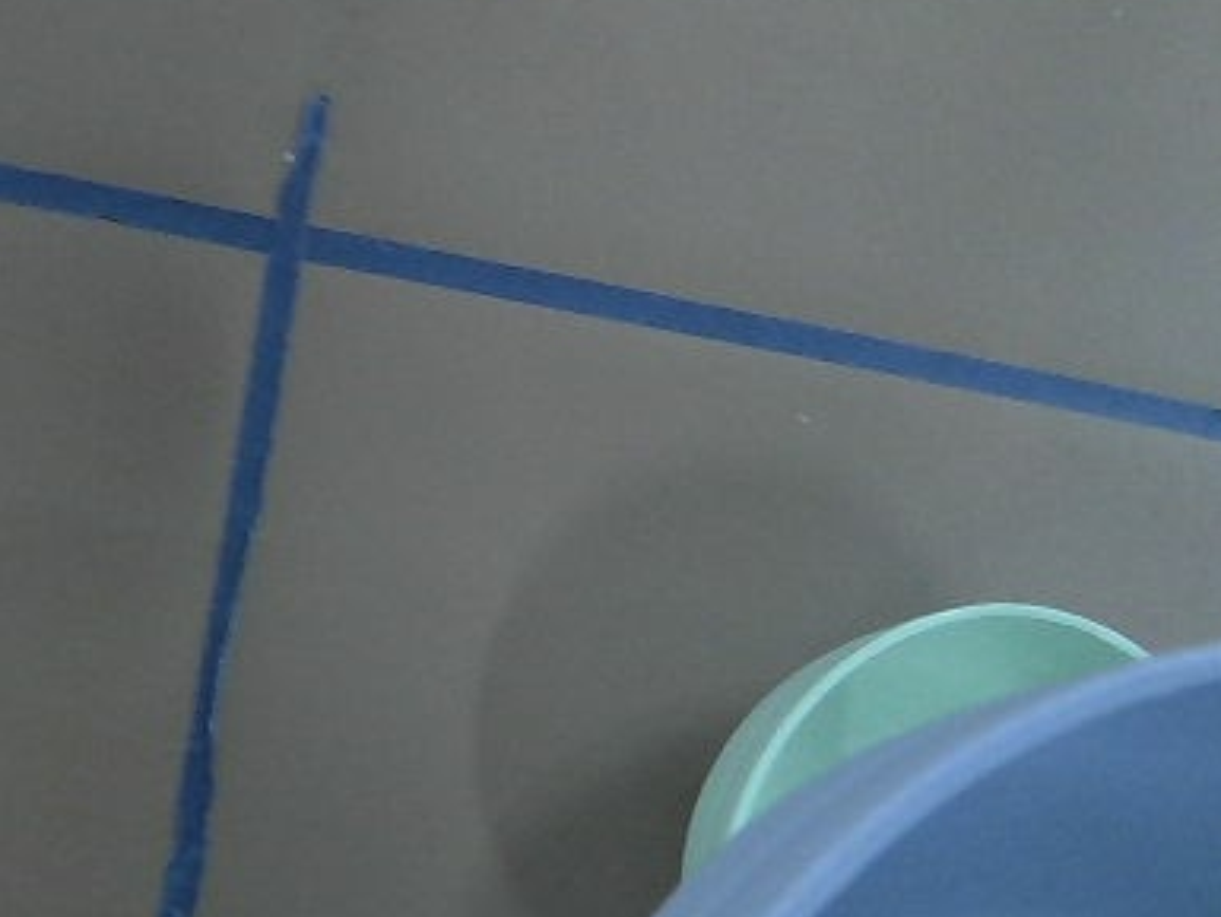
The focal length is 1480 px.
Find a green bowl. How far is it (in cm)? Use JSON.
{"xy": [943, 664], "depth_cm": 38.9}
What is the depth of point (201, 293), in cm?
38.2
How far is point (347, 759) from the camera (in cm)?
38.8
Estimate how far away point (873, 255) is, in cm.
42.3
